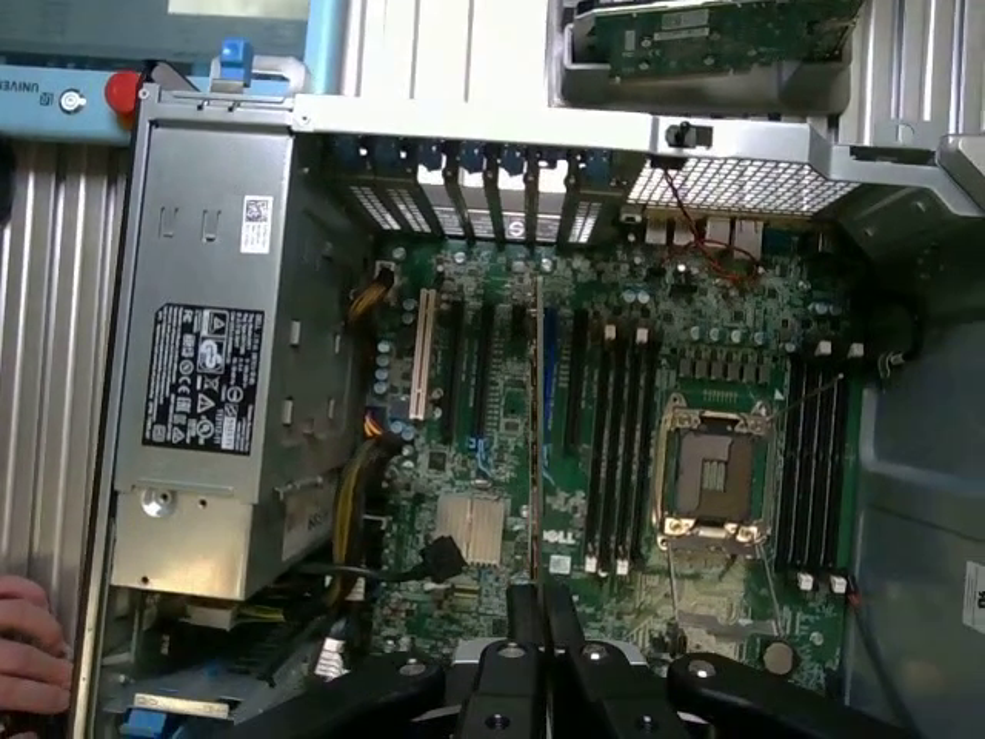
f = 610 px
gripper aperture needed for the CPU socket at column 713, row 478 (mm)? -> 75
